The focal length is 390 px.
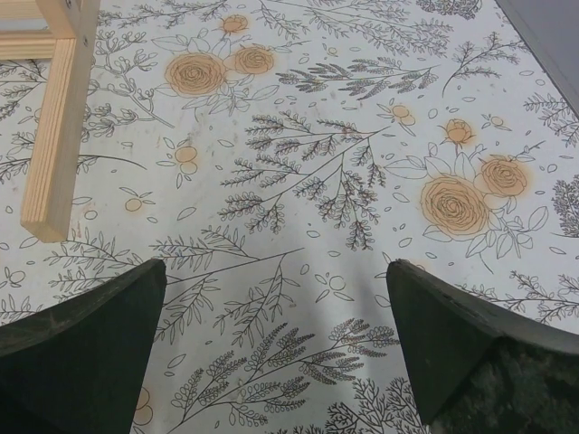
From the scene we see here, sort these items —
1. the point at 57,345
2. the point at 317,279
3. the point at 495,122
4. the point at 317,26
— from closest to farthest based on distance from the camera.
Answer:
the point at 57,345, the point at 317,279, the point at 495,122, the point at 317,26

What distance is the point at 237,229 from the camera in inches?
8.15

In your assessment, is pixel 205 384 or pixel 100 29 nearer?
pixel 205 384

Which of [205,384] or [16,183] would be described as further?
[16,183]

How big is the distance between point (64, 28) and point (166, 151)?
9.4 cm

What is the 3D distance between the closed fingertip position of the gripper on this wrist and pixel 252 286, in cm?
4.9

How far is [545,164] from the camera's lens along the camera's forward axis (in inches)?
9.63

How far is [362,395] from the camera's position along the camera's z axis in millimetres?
175

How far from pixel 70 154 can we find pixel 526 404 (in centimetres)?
22.5

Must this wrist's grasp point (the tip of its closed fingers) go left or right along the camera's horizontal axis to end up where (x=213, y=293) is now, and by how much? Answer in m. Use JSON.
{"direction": "left", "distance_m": 0.032}

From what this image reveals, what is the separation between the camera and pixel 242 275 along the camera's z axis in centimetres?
19.6

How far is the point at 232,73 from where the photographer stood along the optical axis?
0.848 ft

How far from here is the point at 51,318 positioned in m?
0.086

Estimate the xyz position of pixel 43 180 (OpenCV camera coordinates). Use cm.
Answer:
(-11.9, -1.8, 18.5)

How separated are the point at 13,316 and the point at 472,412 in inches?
7.58

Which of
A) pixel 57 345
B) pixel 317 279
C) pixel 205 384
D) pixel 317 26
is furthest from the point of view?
pixel 317 26

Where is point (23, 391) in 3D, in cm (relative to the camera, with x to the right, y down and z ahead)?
(-4.7, 3.1, 6.7)

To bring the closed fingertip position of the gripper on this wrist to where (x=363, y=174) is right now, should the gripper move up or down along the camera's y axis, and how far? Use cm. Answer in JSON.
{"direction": "up", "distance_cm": 4.5}

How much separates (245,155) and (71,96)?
10.4 cm

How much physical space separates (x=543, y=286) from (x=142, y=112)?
247 millimetres

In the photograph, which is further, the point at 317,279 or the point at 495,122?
the point at 495,122

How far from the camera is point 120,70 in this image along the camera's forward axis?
25.2 cm

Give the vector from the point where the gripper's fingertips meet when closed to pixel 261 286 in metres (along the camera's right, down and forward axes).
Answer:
(-0.009, 0.014, 0.045)

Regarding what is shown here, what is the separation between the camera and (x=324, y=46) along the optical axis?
10.90 inches

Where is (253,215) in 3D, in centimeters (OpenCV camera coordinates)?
(-1.9, -0.1, 21.2)

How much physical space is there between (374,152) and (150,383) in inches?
6.83

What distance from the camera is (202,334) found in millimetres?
181
